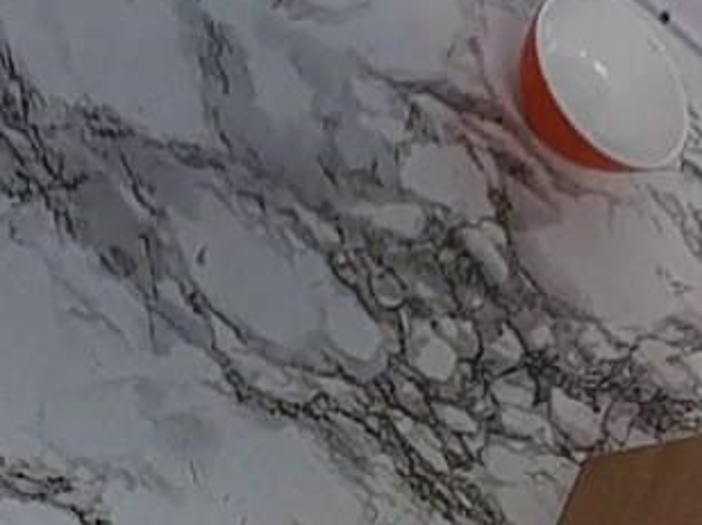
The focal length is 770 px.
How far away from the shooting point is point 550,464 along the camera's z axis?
0.379 meters

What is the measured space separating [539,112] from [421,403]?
17.0cm

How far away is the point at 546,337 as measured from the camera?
15.79 inches

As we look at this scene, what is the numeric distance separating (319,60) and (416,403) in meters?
0.181

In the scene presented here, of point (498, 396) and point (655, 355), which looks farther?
point (655, 355)

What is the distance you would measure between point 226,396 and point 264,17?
0.194 meters

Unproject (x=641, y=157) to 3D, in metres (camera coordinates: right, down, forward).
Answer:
(0.166, -0.060, 0.413)

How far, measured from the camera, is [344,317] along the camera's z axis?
1.165ft

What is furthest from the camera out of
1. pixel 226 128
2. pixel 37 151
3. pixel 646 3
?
pixel 646 3

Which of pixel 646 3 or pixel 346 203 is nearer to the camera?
pixel 346 203

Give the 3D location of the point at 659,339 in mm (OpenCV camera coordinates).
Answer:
(187, 48, 438)

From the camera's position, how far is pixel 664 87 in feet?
1.426

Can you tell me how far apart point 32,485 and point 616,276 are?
335mm

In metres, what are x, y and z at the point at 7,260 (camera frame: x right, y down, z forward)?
(-0.143, 0.000, 0.298)

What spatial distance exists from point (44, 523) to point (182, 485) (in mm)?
60

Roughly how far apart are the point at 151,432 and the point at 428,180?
19.2cm

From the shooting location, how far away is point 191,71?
35.8 centimetres

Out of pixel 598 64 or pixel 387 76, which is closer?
pixel 387 76

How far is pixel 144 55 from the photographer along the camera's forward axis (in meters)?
0.350

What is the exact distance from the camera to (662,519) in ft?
0.983

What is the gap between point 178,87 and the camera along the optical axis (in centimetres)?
35.3

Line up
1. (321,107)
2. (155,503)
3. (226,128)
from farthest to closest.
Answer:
(321,107) → (226,128) → (155,503)

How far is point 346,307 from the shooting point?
1.169 feet
